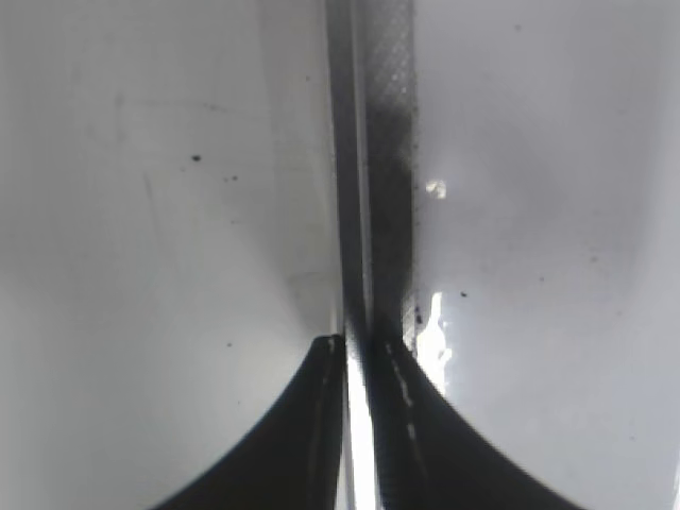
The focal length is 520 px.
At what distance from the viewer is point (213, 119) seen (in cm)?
11.4

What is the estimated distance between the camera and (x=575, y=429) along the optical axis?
13.7cm

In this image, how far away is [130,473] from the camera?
0.146 metres

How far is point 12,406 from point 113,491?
36 mm

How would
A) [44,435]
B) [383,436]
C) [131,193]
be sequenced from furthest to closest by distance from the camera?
[44,435]
[131,193]
[383,436]

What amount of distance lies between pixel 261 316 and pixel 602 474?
10.1 cm

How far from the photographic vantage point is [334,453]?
0.092 m

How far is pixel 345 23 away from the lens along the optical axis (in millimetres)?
105

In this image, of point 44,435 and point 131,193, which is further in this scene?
point 44,435

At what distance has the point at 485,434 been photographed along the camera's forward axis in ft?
0.449

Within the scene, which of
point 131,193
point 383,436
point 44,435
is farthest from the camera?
point 44,435

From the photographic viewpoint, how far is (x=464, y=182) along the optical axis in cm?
11.6

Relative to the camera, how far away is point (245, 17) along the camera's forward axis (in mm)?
107

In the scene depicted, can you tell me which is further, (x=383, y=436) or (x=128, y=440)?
(x=128, y=440)

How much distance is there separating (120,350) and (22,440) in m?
0.041

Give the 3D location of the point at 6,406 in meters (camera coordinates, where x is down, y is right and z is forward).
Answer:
(0.045, -0.088, 0.139)

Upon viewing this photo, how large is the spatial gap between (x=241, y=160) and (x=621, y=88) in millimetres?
82

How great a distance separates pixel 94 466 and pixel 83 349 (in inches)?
1.47

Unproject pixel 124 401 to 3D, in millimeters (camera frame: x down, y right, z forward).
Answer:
(43, -57, 139)

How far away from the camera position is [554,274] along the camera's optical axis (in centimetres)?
12.3

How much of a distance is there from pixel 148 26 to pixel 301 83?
33 mm

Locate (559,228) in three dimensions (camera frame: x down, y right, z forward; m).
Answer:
(-0.002, 0.050, 0.119)

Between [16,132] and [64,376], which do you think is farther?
[64,376]
